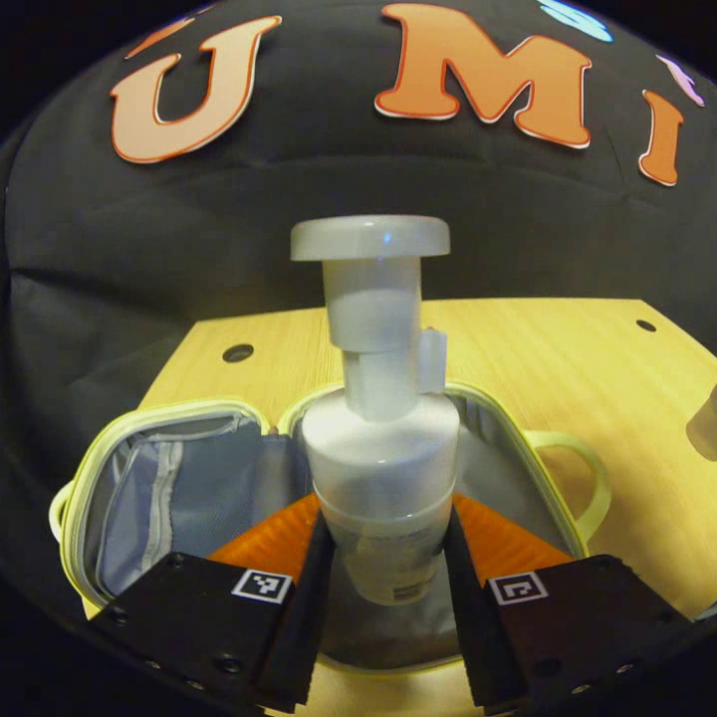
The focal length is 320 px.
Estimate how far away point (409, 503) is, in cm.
8.9
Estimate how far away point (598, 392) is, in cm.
39.9
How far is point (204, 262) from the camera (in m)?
0.456
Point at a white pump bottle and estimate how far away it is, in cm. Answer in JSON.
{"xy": [379, 426], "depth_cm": 9.0}
